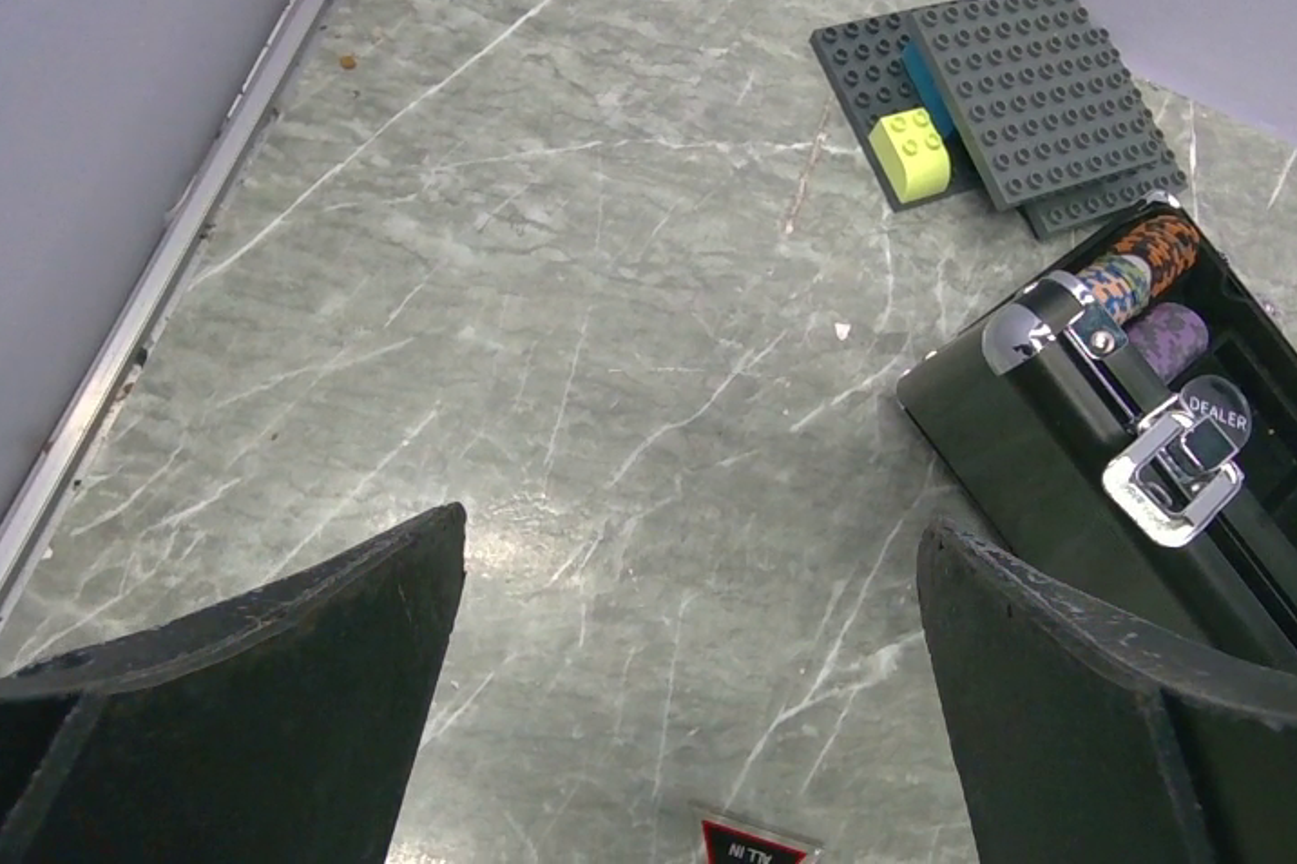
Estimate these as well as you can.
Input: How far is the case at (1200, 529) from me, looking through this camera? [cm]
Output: 18.9
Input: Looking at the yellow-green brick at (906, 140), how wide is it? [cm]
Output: 3.7
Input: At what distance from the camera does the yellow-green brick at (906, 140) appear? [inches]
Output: 17.9
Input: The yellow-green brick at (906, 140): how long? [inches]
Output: 2.0
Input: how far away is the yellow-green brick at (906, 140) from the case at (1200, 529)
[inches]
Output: 13.0
